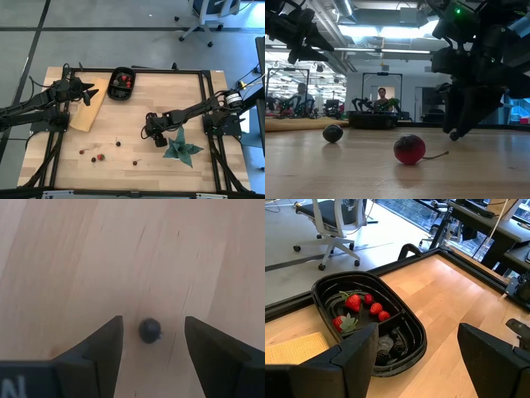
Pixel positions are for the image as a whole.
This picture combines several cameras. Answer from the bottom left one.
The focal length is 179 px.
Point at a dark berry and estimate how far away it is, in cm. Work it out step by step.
Location: (150, 330)
Edges: (150, 318), (150, 343)
Apparent size = 343 − 318 = 25 px
Actual size ≈ 1.6 cm
Distance from the camera = focal length × actual size ÷ apparent size = 179 × 1.6 ÷ 25 = 11.5 cm
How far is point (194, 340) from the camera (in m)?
0.09
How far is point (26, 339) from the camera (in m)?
0.11
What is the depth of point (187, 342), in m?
0.10
